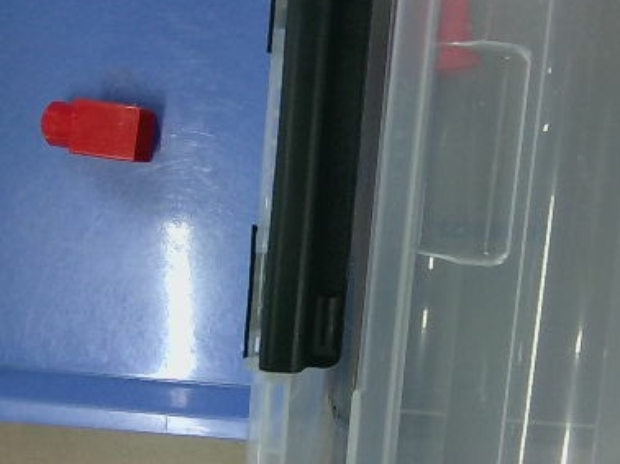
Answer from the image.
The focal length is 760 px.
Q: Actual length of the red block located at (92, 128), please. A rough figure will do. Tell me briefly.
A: A ruler laid along the red block located at (92, 128) would read about 6 cm.
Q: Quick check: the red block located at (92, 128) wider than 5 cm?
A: no
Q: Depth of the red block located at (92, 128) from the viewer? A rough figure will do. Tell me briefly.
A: The distance between the lens and the red block located at (92, 128) is 43 cm.
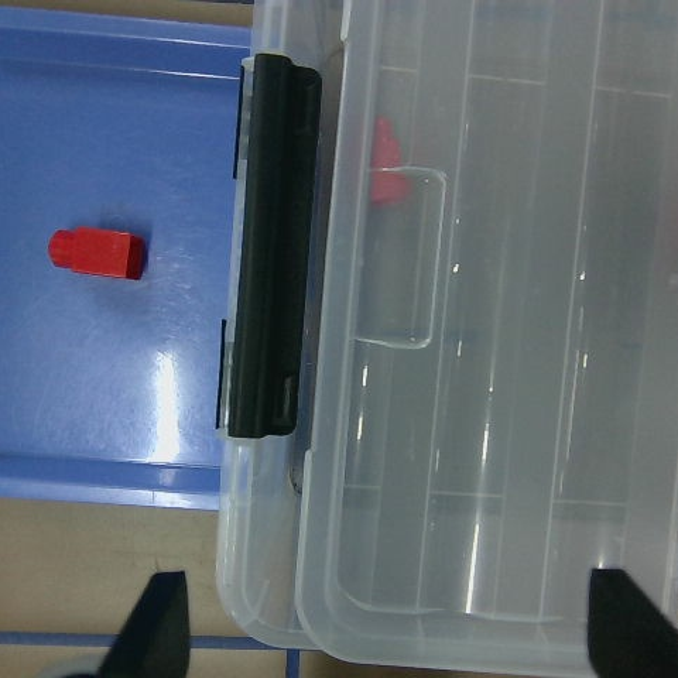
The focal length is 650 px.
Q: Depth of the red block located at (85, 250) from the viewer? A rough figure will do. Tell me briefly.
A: The distance between the lens and the red block located at (85, 250) is 44 cm.
